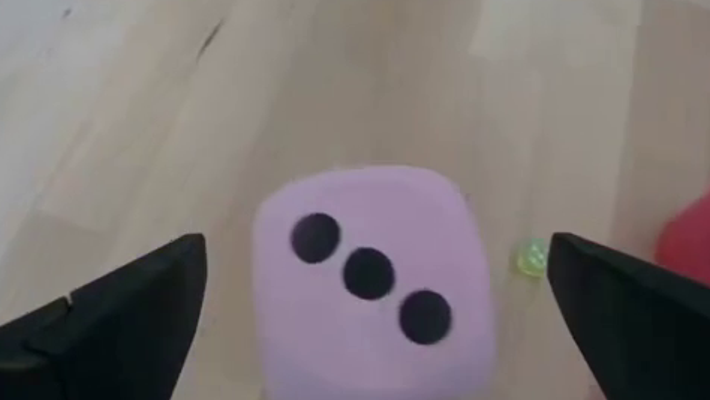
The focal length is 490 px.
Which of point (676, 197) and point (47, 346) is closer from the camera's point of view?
point (47, 346)

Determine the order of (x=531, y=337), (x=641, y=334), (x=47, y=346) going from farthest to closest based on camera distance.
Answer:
1. (x=531, y=337)
2. (x=641, y=334)
3. (x=47, y=346)

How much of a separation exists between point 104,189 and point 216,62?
9.2 cm

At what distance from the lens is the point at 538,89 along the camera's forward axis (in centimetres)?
27.3

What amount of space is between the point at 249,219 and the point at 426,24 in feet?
0.504

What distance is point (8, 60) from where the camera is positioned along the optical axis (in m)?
0.264

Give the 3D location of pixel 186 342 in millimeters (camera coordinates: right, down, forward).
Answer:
(-33, 28, 96)

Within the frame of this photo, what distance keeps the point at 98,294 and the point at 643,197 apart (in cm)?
26.4

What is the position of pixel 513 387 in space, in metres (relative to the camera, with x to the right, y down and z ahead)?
(0.071, 0.084, 0.226)

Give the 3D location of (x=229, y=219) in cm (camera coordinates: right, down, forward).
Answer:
(-6.3, 1.0, 24.3)

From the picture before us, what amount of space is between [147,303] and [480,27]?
260mm

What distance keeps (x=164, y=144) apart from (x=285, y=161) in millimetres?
65

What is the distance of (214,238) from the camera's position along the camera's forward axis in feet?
0.786

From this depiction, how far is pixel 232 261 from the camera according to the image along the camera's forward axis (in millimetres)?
237

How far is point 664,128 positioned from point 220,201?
0.797 feet

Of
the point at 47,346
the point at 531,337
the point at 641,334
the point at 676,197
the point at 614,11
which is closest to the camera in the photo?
the point at 47,346

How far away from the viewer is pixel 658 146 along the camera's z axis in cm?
26.6

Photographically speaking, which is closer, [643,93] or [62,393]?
[62,393]

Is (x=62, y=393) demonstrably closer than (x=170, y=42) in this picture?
Yes

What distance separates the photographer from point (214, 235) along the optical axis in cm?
24.0

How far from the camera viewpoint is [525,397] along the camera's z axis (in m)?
0.225

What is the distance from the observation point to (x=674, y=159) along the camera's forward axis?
26.4cm

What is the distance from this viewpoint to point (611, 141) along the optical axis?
0.872 feet
